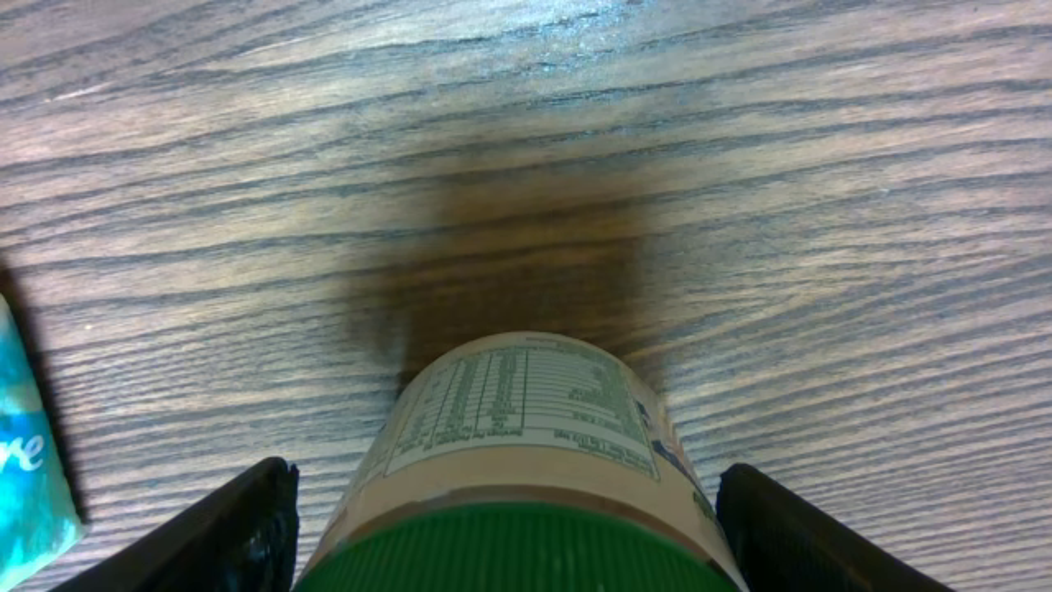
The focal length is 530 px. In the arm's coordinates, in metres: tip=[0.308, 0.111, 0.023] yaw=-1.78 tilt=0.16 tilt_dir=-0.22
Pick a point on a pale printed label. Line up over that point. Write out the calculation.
Pale printed label: at (518, 444)
Where the gripper would land: (520, 407)
Offset right in the image ≈ 0.000 m
Offset up in the image ≈ 0.019 m, after correcting for the viewing angle (in raw pixels, the point is below the landing spot)
Image right, in the arm's axes = (cos(yaw), sin(yaw)) = (cos(-1.78), sin(-1.78)) = (-0.208, -0.978)
Image up, in the arm's axes = (-sin(yaw), cos(yaw)) = (0.978, -0.208)
Move = offset right × image right + offset up × image up = 0.000 × (-0.208, -0.978) + 0.019 × (0.978, -0.208) = (0.019, -0.004) m
New position = tip + move = (0.308, 0.111) + (0.019, -0.004) = (0.327, 0.107) m
Distance to move = √(0.019² + (-0.004)²) = 0.019 m
Already lined up (within 0.02 m)? 0.019 < 0.02, so yes
